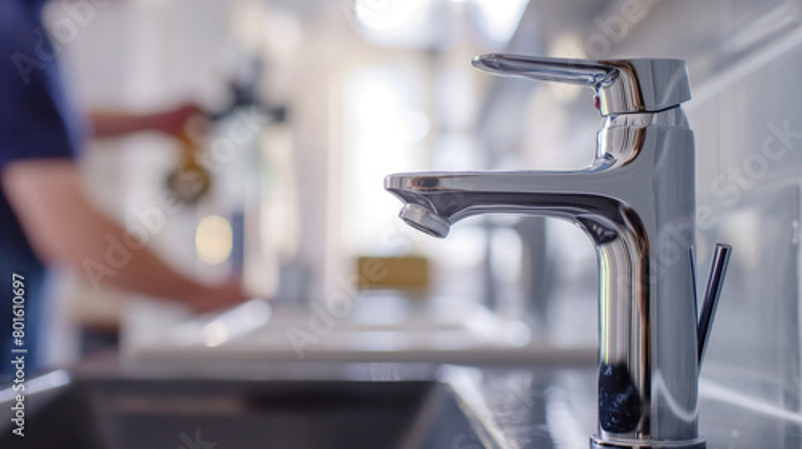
Q: What's the distance to the faucet lever handle seen at 603,79 from the camera position in cm? Round it.
A: ~56 cm
Q: What depth would a depth sensor at the camera report for the point at 194,384 in cm? Round it.
A: ~69 cm
Q: Let me know whether the point at 749,276 is farther from the camera than 40 cm. Write 1 for yes and 0 for no.
A: 1
Q: What's the length of the vector from the point at 275,385 to the faucet lever handle seen at 603,79 in cm? Round it.
A: ~28 cm
Q: distance from camera to the point at 275,385 in cm? Round it.
A: ~69 cm
Q: distance the point at 749,276 and the point at 751,353
In cm, please. Round it.
A: ~4 cm
